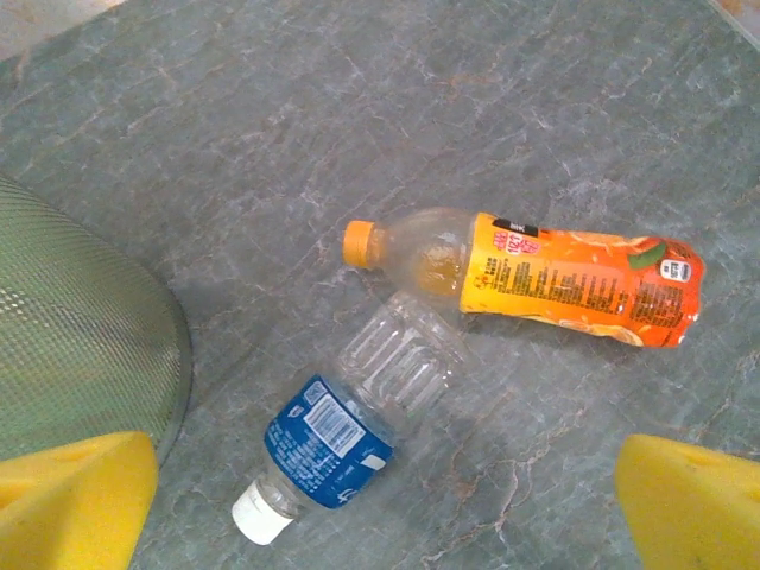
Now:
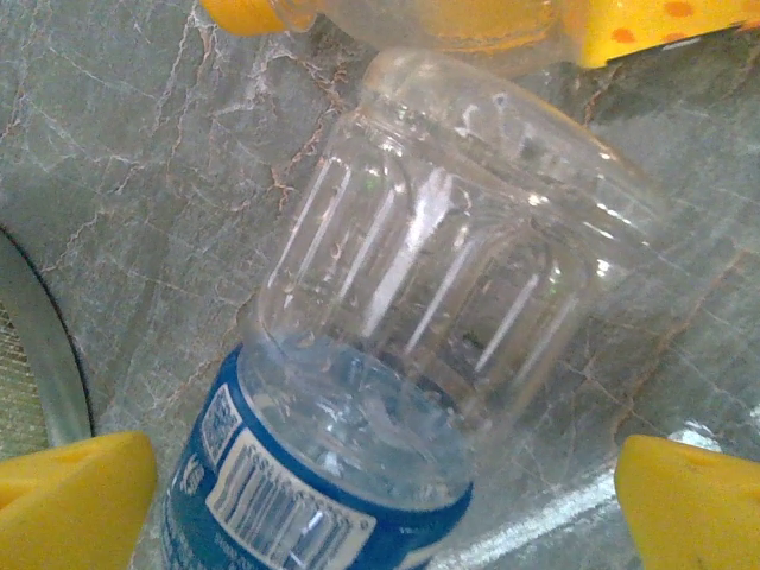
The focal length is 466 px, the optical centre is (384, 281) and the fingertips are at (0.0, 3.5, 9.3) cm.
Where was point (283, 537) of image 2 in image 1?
[333, 431]
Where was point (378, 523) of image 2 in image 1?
[366, 433]
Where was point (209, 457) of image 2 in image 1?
[308, 403]
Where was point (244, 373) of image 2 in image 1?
[326, 379]
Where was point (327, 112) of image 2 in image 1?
[365, 297]
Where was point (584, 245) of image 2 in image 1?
[448, 360]
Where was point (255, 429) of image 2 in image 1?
[331, 394]
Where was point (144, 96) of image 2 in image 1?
[283, 265]
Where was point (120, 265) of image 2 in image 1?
[239, 335]
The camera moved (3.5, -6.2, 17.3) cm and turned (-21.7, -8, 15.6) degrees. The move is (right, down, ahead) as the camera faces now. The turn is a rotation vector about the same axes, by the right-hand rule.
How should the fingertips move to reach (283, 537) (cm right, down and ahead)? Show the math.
Match in image 1: (333, 431)
Lens distortion: small
With the camera's turn undone = (333, 431) rotated by (21.7, 8, -15.6) degrees = (416, 250)
Disparity in y = 250 - 537 = -287 px
Pixels from centre = 250 - 281 = -31 px
Depth = (focal length · move down - pixels from centre · move ahead) / disparity = (466 · (-6.2) - (-31) · 17.3) / (-287) = (-2889.2 - (-536.3)) / (-287) = -2352.9 / (-287) = 8.2 cm
Right of the camera = (x - centre x) · depth / focal length = (283 - 384) · 8.2 / 466 = -1.8 cm
Down from the camera = (y - centre y) · depth / focal length = (537 - 281) · 8.2 / 466 = 4.5 cm
Offset = (right, down, depth) - fingertips = (-1.8, 4.5, 8.2) - (0.0, 3.5, 9.3) = (-1.8, 1.0, -1.1) cm
Would closing now pinch that exact spot? yes
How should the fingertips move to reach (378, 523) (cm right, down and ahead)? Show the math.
Match in image 1: (366, 433)
Lens distortion: small
With the camera's turn undone = (366, 433) rotated by (21.7, 8, -15.6) degrees = (447, 244)
Disparity in y = 244 - 523 = -279 px
Pixels from centre = 244 - 281 = -37 px
Depth = (focal length · move down - pixels from centre · move ahead) / disparity = (466 · (-6.2) - (-37) · 17.3) / (-279) = (-2889.2 - (-640.1)) / (-279) = -2249.1 / (-279) = 8.1 cm
Right of the camera = (x - centre x) · depth / focal length = (378 - 384) · 8.1 / 466 = -0.1 cm
Down from the camera = (y - centre y) · depth / focal length = (523 - 281) · 8.1 / 466 = 4.2 cm
Offset = (right, down, depth) - fingertips = (-0.1, 4.2, 8.1) - (0.0, 3.5, 9.3) = (-0.1, 0.7, -1.2) cm
Would closing now pinch that exact spot? yes
